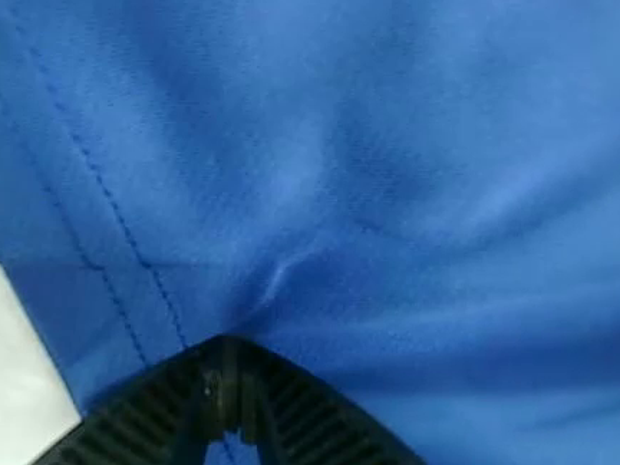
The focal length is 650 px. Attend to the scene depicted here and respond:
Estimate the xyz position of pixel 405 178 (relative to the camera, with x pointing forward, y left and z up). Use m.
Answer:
(0.110, -0.016, 0.009)

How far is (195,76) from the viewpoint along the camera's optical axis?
0.333ft

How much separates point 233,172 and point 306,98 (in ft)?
0.055

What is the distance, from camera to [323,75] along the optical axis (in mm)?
105

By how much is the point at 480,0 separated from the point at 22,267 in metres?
0.086

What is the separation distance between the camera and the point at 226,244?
0.358ft

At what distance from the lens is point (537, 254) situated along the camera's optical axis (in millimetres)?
120

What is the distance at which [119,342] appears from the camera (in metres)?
0.113

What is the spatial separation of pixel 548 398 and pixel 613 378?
0.013 metres

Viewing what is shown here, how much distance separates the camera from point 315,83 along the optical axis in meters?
0.105

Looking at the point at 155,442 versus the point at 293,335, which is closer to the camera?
the point at 155,442

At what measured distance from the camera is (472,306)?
0.121m

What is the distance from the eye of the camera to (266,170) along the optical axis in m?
0.107

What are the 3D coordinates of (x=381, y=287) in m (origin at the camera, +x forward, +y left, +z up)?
(0.117, -0.013, -0.010)

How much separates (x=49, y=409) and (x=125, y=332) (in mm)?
24

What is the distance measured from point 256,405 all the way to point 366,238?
0.034 m

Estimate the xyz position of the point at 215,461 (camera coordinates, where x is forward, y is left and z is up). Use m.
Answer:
(0.124, 0.018, -0.045)

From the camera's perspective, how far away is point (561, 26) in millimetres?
107
